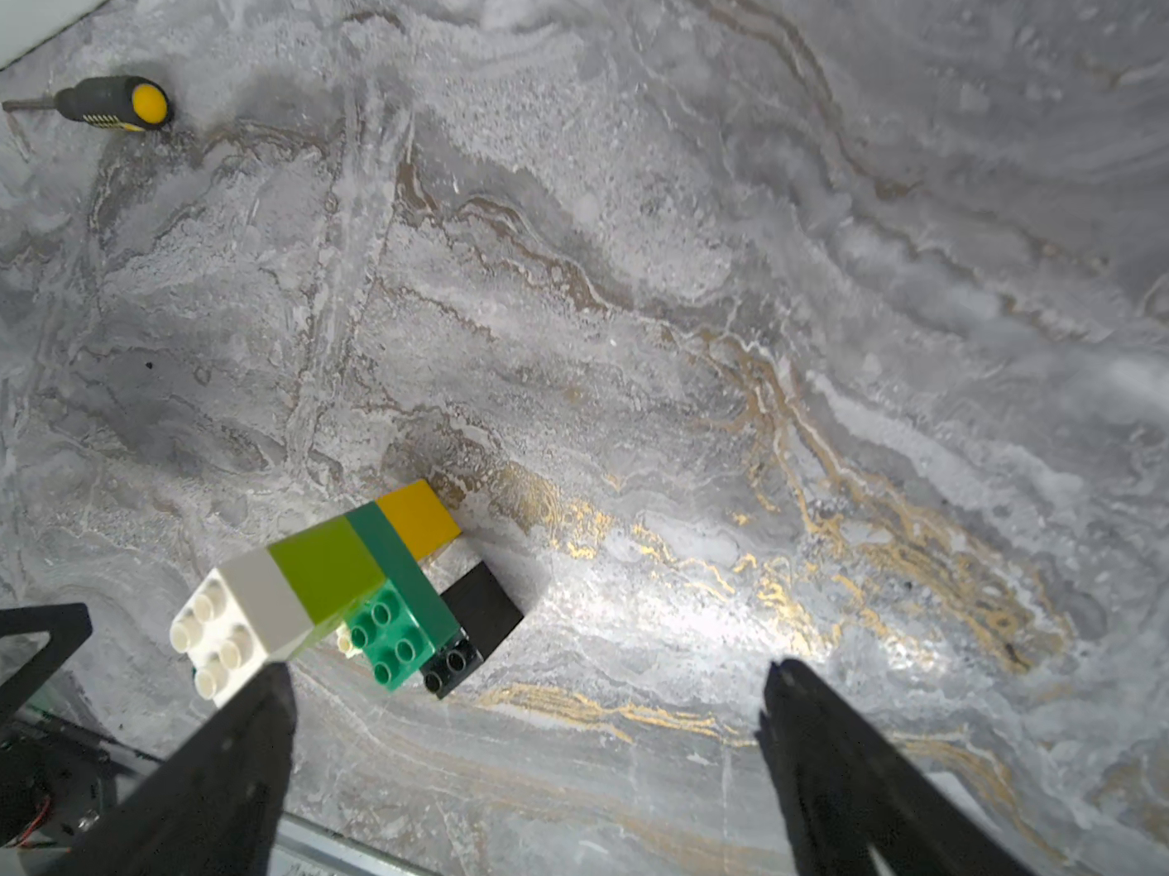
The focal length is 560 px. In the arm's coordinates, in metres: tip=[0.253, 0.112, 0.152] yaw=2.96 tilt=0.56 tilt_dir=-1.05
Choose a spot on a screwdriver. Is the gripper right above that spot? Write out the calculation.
Screwdriver: pixel (112, 103)
Where the gripper would land: (673, 495)
Gap right in the picture ≈ -0.307 m
Gap up in the picture ≈ 0.183 m
Picture right, in the arm's axes = (cos(yaw), sin(yaw)) = (cos(2.96), sin(2.96)) = (-0.984, 0.181)
Picture up, in the arm's axes = (-sin(yaw), cos(yaw)) = (-0.181, -0.984)
Move = gap right · picture right + gap up · picture up = -0.307 · (-0.984, 0.181) + 0.183 · (-0.181, -0.984) = (0.269, -0.236) m
Target = tip + move = (0.253, 0.112) + (0.269, -0.236) = (0.522, -0.124) m
Length of the move = √(0.269² + (-0.236)²) = 0.358 m
Lined up (within 0.02 m)? 0.358 ≥ 0.02, so no
